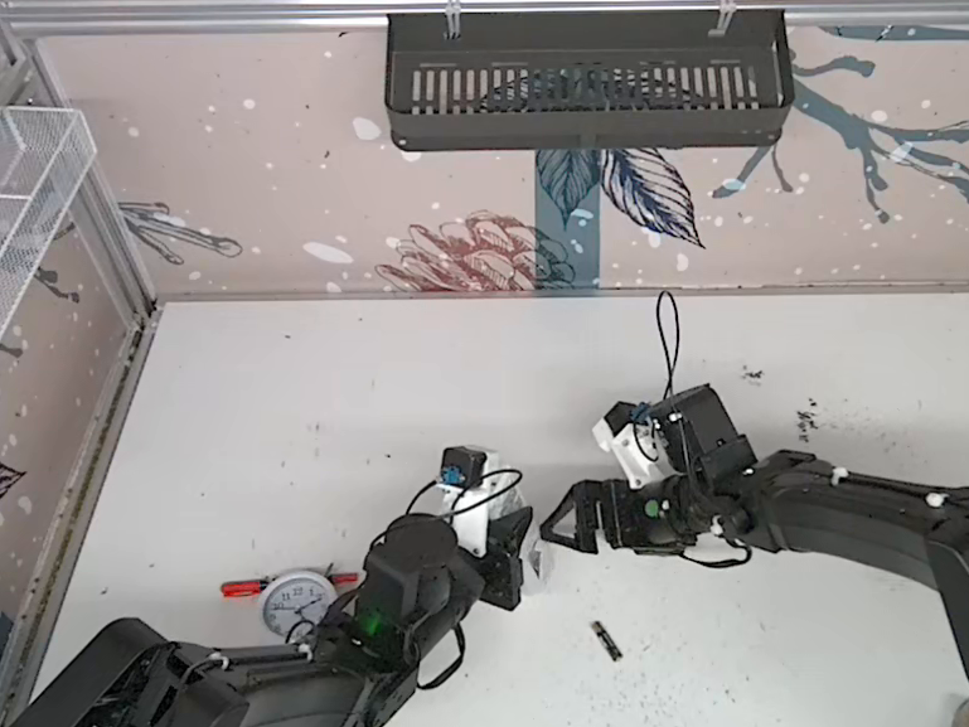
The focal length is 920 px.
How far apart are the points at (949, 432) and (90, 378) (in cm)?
108.6
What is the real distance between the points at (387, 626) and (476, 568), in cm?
11.2
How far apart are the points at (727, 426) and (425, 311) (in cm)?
59.5
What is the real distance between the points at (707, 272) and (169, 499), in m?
0.750
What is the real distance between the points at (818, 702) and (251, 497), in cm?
65.7
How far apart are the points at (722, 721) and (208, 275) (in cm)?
88.8
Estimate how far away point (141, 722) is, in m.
0.508
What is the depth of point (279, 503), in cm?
106.7
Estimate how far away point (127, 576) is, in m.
0.986
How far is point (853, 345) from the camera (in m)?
1.199
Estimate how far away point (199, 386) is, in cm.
116.5
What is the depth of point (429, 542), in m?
0.704
